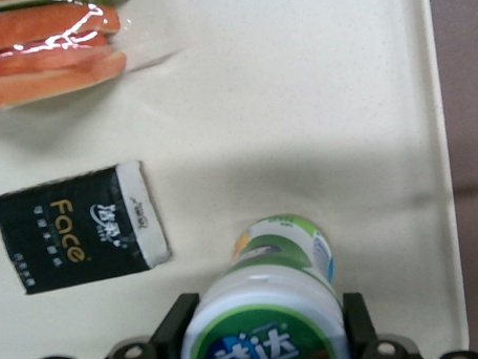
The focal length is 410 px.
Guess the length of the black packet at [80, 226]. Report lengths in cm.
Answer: About 7.5 centimeters.
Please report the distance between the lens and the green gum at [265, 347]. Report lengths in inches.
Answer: Estimated at 5.0 inches.
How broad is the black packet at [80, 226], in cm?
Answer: 5.2 centimeters, roughly.
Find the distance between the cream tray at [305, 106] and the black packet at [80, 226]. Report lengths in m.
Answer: I'd say 0.123 meters.
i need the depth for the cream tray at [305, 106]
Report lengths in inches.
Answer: 7.8 inches from the camera.
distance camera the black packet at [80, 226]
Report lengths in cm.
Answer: Somewhere near 19.3 centimeters.
